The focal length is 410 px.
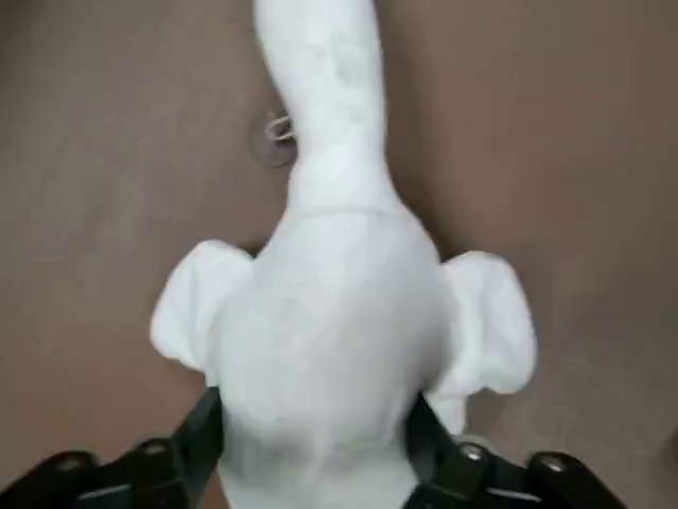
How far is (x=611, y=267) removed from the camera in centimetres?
19.3

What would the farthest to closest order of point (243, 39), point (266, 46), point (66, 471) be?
point (243, 39) > point (266, 46) > point (66, 471)

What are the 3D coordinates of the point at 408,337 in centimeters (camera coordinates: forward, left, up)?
(13.0, -2.1, -2.6)

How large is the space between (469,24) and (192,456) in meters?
0.203

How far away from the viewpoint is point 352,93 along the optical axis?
0.452 feet

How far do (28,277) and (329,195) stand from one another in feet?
0.578

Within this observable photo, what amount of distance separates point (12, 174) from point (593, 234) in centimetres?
28.5

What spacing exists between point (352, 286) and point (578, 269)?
0.131m

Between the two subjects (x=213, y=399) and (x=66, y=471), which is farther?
(x=213, y=399)

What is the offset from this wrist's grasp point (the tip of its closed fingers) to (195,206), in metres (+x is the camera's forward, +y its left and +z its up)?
(0.044, 0.062, 0.079)

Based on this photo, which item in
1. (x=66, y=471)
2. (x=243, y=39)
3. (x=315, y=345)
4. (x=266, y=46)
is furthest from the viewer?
(x=243, y=39)

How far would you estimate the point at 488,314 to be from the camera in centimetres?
14.5

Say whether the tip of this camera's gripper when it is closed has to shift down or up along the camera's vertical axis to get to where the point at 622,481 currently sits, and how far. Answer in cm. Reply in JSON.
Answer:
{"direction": "down", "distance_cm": 5.8}

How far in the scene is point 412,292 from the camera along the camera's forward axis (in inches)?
5.15

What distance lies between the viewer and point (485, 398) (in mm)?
202

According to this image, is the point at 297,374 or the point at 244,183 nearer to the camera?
the point at 297,374

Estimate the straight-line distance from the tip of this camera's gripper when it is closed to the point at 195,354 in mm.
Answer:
50

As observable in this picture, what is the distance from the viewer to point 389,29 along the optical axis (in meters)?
0.188

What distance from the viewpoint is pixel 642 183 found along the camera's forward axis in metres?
0.189

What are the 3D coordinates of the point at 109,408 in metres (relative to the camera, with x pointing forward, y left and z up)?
(0.213, 0.121, -0.080)

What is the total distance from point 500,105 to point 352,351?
13.8 cm

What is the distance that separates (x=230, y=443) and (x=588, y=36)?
0.225 meters

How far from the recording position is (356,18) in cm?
13.9

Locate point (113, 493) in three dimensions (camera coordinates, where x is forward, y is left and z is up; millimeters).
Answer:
(92, 51, -54)

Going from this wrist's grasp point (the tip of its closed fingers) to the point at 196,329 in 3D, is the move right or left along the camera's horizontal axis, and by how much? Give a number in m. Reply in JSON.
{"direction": "left", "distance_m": 0.046}

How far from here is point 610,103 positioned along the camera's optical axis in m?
0.186
